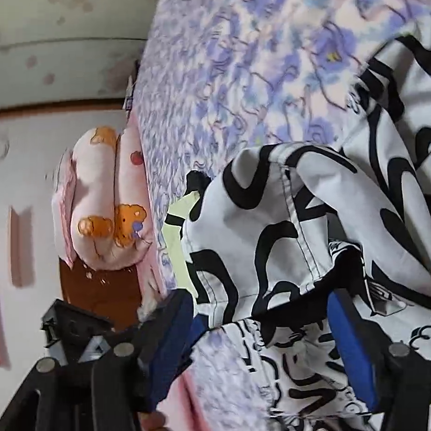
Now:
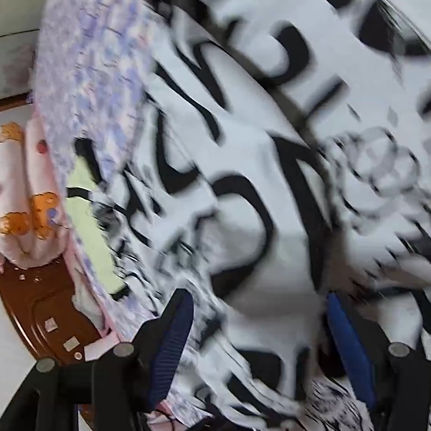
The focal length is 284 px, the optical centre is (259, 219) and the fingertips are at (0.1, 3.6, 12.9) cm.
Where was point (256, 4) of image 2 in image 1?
out of view
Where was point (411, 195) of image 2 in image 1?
out of view
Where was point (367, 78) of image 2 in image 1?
out of view
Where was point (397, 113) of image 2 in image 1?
out of view
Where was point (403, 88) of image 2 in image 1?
out of view
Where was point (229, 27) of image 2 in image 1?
[419, 135]
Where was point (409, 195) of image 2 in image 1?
out of view
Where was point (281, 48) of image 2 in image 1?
out of view
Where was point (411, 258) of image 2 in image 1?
out of view
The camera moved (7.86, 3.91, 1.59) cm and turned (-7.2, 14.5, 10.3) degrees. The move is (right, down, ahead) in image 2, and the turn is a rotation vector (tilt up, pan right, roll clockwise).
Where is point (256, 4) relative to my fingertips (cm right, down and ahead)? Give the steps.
Same point in image 1: out of view, so can't triangulate
Estimated depth ≈ 13.3 cm
Right of the camera ≈ -0.2 cm
Down from the camera ≈ -12.8 cm
From the fingertips = (right, down, depth) - fingertips = (-0.2, -12.8, 13.3) - (0.1, 3.6, 12.9) = (-0.3, -16.4, 0.4) cm
Between the fingers? no
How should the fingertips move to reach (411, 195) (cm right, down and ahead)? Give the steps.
Same point in image 1: out of view, so can't triangulate
Estimated depth ≈ 13.4 cm
Right of the camera ≈ 8.0 cm
Down from the camera ≈ -1.3 cm
From the fingertips = (right, down, depth) - fingertips = (8.0, -1.3, 13.4) - (0.1, 3.6, 12.9) = (7.9, -4.9, 0.5) cm
Between the fingers? no
